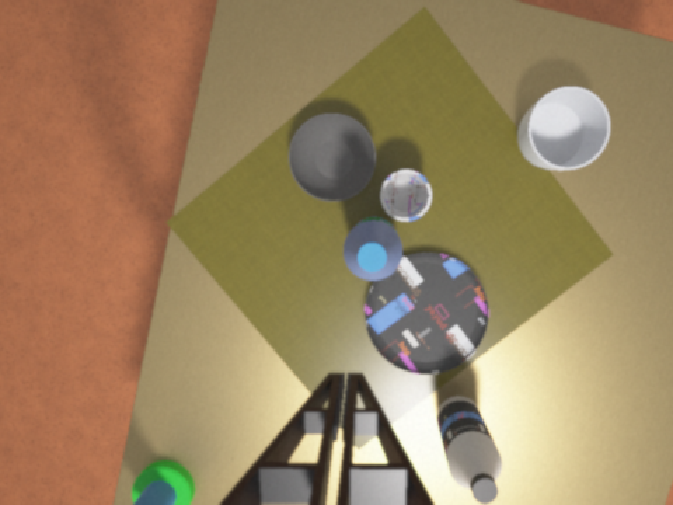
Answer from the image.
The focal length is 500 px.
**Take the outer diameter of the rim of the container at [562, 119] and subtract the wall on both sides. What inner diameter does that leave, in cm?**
9.9

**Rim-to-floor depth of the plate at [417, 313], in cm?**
1.1

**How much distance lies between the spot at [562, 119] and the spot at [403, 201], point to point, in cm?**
25.3

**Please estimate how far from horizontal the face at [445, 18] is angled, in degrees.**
1

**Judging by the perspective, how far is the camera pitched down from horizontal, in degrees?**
82

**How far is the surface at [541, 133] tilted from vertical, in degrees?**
90

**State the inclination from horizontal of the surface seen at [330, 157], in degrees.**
0

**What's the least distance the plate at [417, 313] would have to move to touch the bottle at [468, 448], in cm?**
4.7

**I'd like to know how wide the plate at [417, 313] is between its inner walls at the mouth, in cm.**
17.8

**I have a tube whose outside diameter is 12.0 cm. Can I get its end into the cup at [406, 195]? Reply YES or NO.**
NO.

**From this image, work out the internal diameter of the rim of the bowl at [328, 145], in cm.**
11.5

